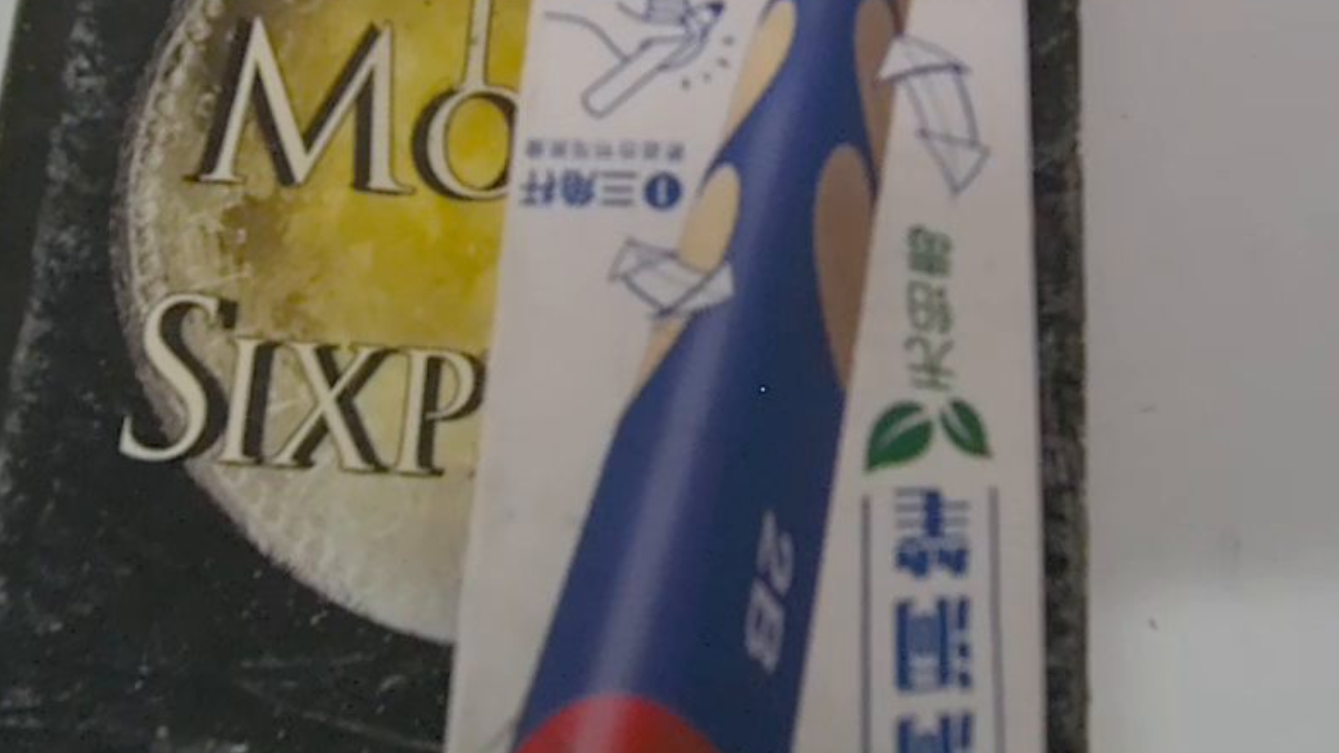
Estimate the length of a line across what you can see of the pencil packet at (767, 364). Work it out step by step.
True span ≈ 4.6 cm
Endpoints: (491, 364), (1033, 364)
Apparent span = 1033 - 491 = 542 px
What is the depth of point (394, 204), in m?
0.16
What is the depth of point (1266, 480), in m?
0.17
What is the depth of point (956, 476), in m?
0.10
